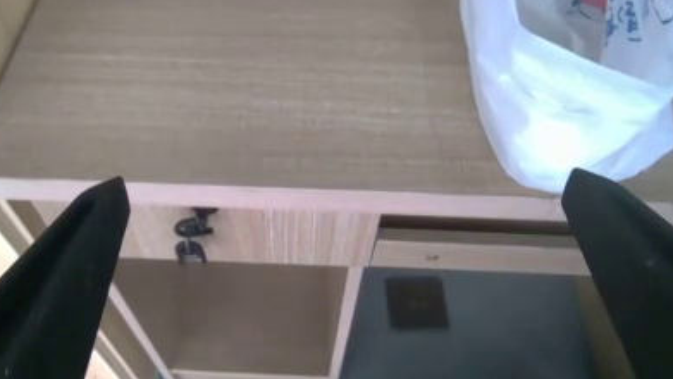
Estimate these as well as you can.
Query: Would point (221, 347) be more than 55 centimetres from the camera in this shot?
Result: Yes.
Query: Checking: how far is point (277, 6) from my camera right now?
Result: Its depth is about 49.8 centimetres.
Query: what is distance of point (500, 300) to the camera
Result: It's about 109.6 centimetres away.
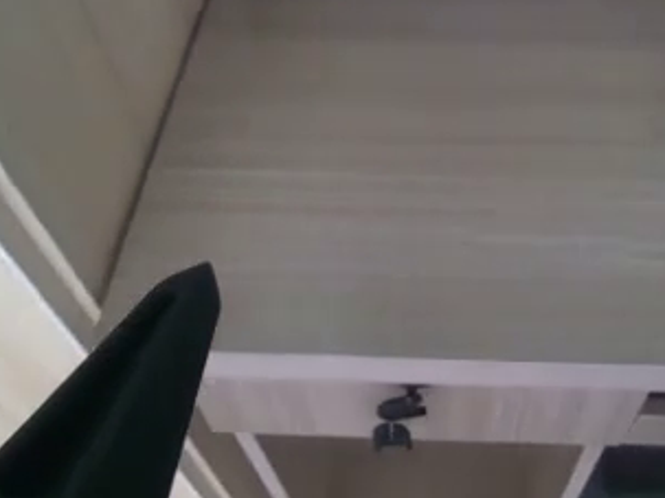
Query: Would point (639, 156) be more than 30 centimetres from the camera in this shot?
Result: Yes.
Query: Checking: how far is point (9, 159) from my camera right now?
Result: Its depth is about 32.2 centimetres.
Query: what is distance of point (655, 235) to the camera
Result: It's about 38.7 centimetres away.
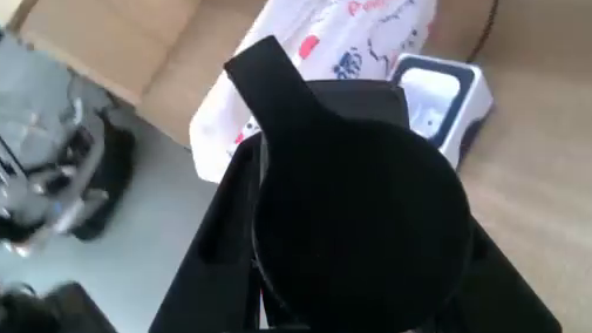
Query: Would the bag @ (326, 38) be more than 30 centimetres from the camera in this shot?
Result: Yes.
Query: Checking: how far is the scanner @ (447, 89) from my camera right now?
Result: Its depth is about 38.9 centimetres.
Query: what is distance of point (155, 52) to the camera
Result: It's about 77.3 centimetres away.
